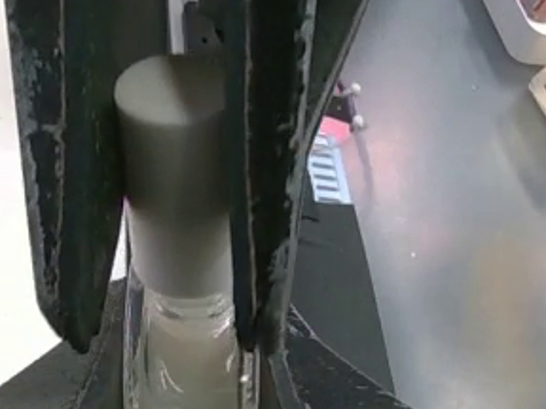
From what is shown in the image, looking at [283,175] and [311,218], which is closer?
[283,175]

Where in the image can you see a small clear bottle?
(192, 398)

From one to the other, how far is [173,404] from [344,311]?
0.40m

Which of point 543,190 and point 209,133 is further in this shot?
point 543,190

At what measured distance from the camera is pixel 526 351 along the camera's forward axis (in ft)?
1.73

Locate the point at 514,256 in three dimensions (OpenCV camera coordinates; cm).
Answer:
(18.0, 3.9, 57.7)

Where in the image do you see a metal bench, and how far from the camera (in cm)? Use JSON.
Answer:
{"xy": [541, 313], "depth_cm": 55.4}

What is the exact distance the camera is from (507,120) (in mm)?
669

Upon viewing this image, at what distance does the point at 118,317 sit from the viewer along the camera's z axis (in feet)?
0.40

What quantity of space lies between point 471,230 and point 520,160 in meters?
0.10

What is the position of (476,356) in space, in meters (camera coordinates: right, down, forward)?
(0.136, 0.103, 0.512)

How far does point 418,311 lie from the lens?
0.52 meters

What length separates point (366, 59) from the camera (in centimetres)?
65.9

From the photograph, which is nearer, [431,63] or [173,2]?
[173,2]

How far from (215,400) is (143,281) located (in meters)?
0.02

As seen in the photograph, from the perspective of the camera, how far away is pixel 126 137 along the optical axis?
0.09 meters

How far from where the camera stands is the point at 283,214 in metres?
0.08

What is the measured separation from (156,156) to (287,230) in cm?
1.9

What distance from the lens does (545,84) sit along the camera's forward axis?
27.03 inches
